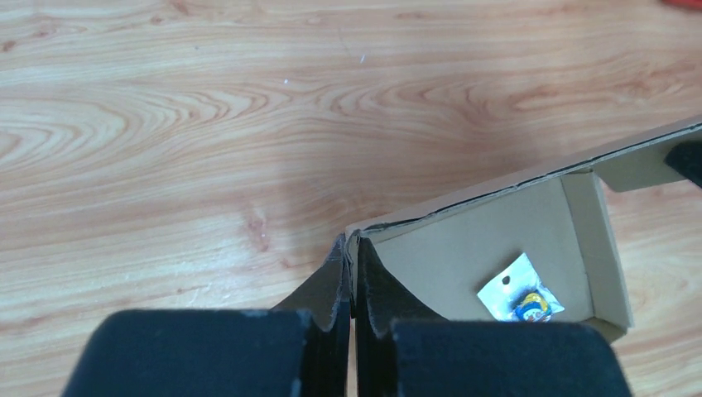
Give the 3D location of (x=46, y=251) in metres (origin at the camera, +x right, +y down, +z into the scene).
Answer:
(-0.212, 0.034, 0.241)

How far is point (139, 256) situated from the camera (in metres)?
0.251

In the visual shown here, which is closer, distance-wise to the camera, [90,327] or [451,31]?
[90,327]

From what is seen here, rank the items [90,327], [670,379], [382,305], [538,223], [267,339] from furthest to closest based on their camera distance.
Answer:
[670,379] → [538,223] → [90,327] → [382,305] → [267,339]

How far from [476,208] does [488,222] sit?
0.015m

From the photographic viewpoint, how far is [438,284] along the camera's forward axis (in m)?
0.281

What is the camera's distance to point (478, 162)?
0.993 feet

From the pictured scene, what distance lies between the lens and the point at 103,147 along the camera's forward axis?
0.251 m

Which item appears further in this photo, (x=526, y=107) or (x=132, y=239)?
(x=526, y=107)

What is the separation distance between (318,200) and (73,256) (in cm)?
17.3

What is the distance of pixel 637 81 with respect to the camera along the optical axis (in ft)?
1.107

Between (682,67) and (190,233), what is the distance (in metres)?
0.475

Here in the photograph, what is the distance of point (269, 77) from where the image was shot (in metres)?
0.274

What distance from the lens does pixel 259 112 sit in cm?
27.2

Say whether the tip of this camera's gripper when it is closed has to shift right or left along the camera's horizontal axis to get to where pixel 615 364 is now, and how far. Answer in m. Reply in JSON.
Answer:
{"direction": "right", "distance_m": 0.024}

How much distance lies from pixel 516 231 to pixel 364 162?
5.40 inches

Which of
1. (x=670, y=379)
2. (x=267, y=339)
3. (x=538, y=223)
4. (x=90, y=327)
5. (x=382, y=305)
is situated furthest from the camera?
(x=670, y=379)

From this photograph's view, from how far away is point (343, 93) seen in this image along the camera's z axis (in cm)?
28.4

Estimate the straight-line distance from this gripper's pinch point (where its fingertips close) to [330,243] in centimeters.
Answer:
13.0

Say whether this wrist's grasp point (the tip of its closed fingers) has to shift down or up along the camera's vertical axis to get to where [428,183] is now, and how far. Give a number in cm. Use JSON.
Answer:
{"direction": "up", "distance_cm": 3.3}

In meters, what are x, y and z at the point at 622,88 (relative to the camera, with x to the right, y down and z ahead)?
(0.251, -0.108, 0.334)

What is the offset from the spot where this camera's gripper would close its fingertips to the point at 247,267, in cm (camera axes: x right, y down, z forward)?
(-8.0, 3.1, 11.5)

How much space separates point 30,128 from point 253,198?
15.7cm

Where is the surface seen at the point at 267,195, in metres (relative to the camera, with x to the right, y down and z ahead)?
(-0.067, -0.005, 0.270)

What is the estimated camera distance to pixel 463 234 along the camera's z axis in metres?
0.285

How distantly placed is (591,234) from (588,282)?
4.6 cm

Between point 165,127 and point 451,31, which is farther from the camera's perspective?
point 451,31
